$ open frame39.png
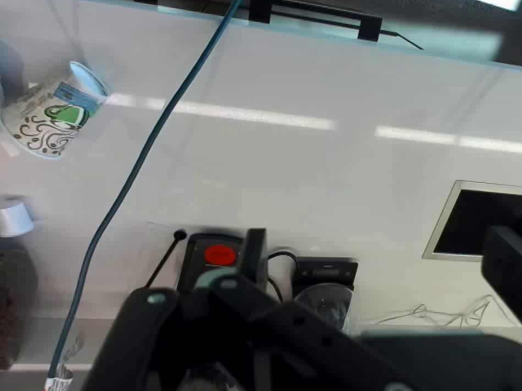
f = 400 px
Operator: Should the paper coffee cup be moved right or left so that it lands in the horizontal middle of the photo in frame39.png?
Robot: Right
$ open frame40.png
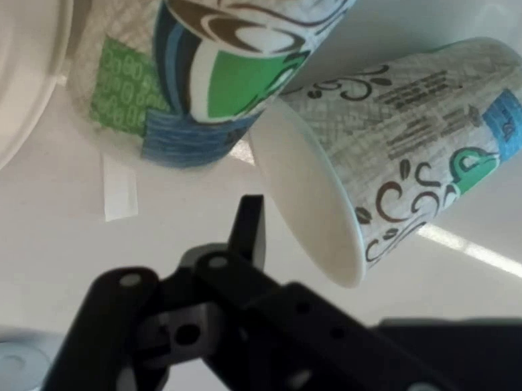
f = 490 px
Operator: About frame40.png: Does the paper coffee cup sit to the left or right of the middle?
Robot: Right
